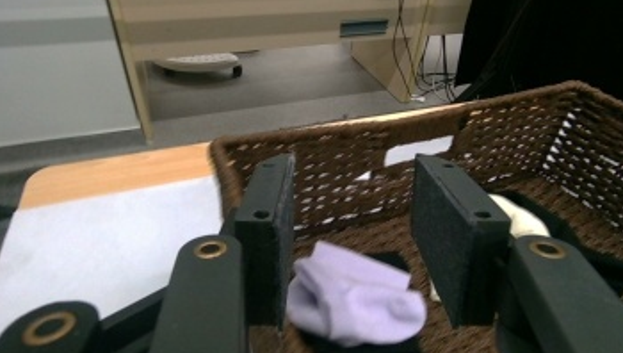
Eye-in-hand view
Q: Which is closer: the spot at pixel (376, 257), the spot at pixel (121, 348)?
A: The spot at pixel (121, 348)
Q: Camera distance of the spot at pixel (132, 166)? Round it.
A: 46 cm
Q: checking depth order, the spot at pixel (216, 154) or the spot at pixel (66, 150) nearer the camera?
A: The spot at pixel (216, 154)
Q: Could you work out the distance between the spot at pixel (132, 166) and the spot at pixel (536, 227)? Round it.
A: 43 cm
Q: Camera-to-spot at pixel (493, 257) range? Round it.
A: 7 cm
